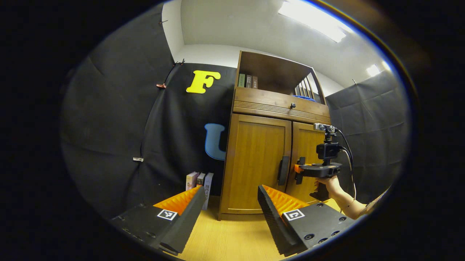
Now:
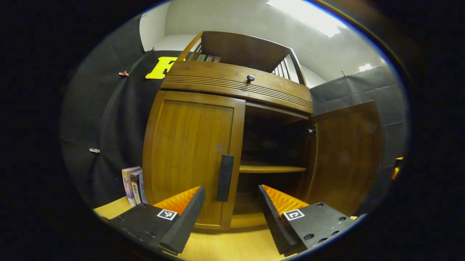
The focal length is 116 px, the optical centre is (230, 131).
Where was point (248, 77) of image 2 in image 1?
[291, 104]
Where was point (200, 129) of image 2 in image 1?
[267, 142]
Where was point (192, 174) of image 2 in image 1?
[262, 170]
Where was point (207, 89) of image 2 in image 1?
[268, 114]
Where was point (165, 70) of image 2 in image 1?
[204, 85]
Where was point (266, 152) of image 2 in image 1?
hidden
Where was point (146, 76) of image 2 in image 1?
[187, 90]
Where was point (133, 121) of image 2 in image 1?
[180, 132]
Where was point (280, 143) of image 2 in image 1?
hidden
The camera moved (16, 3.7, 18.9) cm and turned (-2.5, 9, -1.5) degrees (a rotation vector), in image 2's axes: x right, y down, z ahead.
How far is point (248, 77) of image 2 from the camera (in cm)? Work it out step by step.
Same point in image 1: (291, 104)
Lens distortion: too large to triangulate
Depth by eye ≈ 33.0 cm
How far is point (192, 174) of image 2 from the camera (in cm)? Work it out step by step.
Same point in image 1: (262, 170)
Lens distortion: too large to triangulate
Depth by eye ≈ 28.5 cm
